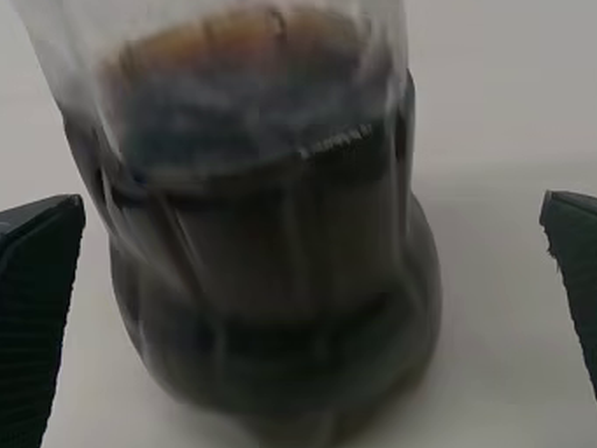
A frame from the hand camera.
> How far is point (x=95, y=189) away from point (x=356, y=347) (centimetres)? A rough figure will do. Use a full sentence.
Between point (x=95, y=189) and point (x=356, y=347), the distance is 5 cm.
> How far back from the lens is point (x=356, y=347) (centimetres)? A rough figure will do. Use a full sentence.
The estimated depth of point (x=356, y=347) from the camera is 12 cm.
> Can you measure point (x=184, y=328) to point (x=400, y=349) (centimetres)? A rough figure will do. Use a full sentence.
The 3D distance between point (x=184, y=328) and point (x=400, y=349) comes to 4 cm.
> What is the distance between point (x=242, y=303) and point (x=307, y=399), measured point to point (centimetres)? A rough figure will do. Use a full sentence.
In the real scene, point (x=242, y=303) and point (x=307, y=399) are separated by 2 cm, point to point.
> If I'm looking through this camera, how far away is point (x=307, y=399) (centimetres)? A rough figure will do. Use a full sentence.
Along the camera's viewing axis, point (x=307, y=399) is 12 cm out.
